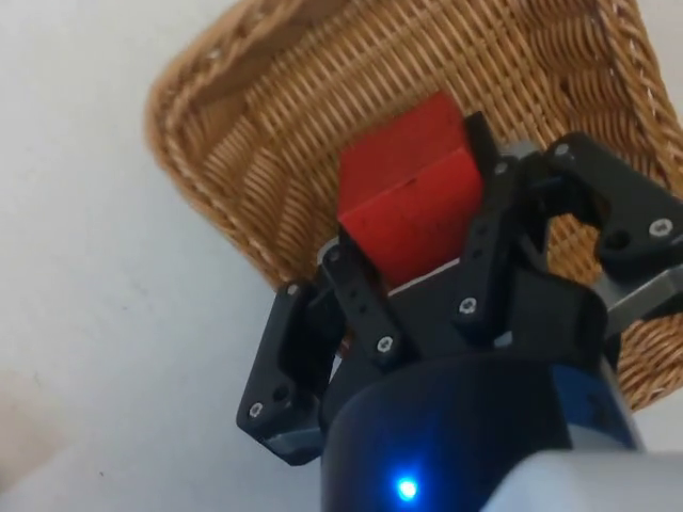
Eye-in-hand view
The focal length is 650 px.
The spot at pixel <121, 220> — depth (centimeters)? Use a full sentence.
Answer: From where the picture was taken, the spot at pixel <121, 220> is about 35.7 centimeters away.
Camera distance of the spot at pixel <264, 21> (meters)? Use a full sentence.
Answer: The range from the camera to the spot at pixel <264, 21> is 0.244 meters.
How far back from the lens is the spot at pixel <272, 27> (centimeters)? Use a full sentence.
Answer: The distance between the lens and the spot at pixel <272, 27> is 24.6 centimeters.
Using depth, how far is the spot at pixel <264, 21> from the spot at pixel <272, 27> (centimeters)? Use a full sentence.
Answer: The real-world distance between the spot at pixel <264, 21> and the spot at pixel <272, 27> is approximately 0.4 centimeters.
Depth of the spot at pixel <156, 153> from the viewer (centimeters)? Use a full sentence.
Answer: The distance from the camera to the spot at pixel <156, 153> is 26.6 centimeters.
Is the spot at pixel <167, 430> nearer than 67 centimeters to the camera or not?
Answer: yes
